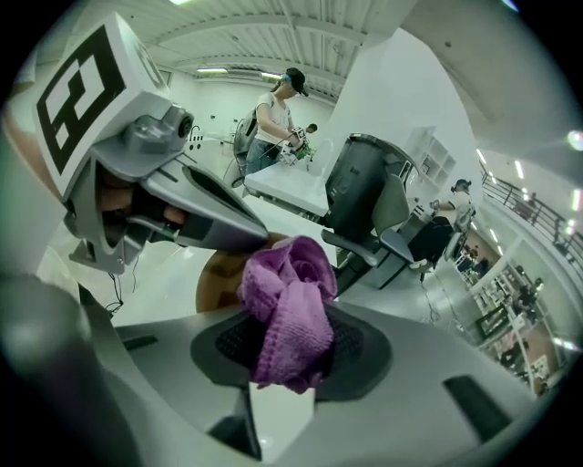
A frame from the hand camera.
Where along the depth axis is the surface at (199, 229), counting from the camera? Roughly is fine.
73 millimetres

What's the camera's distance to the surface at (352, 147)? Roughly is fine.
1058 millimetres

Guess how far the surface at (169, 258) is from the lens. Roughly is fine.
239 millimetres

